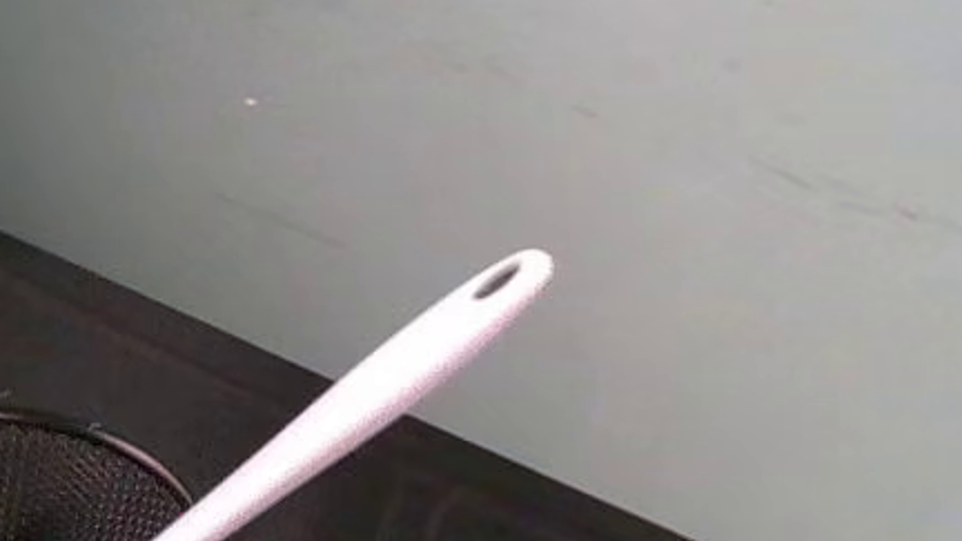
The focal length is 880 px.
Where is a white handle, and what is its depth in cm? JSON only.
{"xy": [444, 339], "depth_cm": 16.5}
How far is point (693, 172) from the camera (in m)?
0.66
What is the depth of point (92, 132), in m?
0.80
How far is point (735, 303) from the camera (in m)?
0.69
